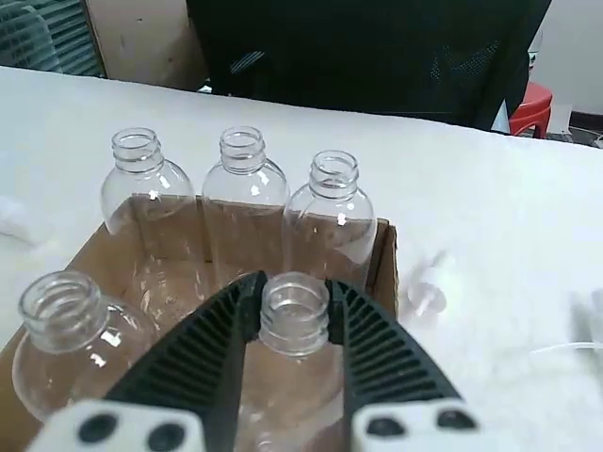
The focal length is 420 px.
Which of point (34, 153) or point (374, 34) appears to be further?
point (374, 34)

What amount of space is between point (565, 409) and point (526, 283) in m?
0.079

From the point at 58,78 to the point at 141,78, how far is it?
2.612ft

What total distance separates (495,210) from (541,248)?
4.3 cm

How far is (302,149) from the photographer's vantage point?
0.369 meters

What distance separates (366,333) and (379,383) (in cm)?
1.7

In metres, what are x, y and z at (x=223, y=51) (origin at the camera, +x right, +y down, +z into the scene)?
(-0.128, -0.257, 0.625)

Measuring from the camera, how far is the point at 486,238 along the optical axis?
292mm

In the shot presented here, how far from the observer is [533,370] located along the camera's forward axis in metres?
0.219

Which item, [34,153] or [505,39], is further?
[505,39]

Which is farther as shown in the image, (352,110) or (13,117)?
(352,110)

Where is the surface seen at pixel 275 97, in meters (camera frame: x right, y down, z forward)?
(-0.054, -0.196, 0.647)

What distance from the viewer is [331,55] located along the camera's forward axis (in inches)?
22.47

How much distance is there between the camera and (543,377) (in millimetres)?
216

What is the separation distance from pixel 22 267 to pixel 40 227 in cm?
3.7

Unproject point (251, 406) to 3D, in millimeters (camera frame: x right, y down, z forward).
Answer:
(-29, 86, 204)

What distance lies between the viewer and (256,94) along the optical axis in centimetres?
65.7

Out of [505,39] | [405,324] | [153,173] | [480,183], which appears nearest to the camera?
[153,173]

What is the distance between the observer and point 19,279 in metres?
0.254

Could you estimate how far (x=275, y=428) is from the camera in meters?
0.198

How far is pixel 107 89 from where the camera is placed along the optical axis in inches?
17.18

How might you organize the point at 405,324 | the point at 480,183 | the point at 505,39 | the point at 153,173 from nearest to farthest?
the point at 153,173 → the point at 405,324 → the point at 480,183 → the point at 505,39

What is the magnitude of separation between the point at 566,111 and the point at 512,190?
2117 mm
